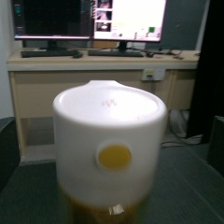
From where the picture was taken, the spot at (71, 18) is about 1.48 m away.
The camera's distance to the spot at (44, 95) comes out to 1.32 m.
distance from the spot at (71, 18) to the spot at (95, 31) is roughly 0.20 m
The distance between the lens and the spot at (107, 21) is 1.55 m.
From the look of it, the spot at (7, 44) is 1.20 m from the camera.
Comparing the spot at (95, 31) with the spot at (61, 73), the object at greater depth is the spot at (95, 31).
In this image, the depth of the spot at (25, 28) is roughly 1.41 m.
